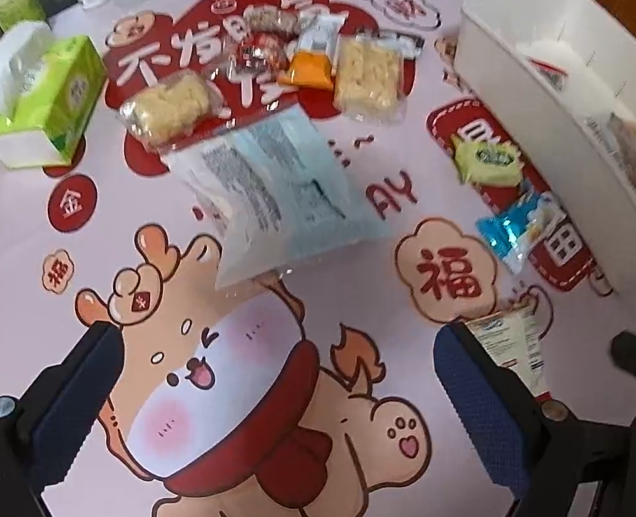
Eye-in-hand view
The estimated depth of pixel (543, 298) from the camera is 0.283 meters.
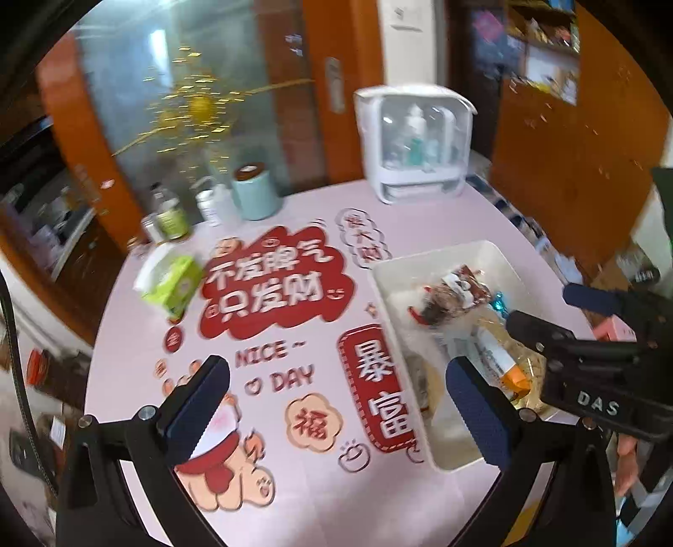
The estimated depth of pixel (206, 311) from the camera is 0.487 meters.
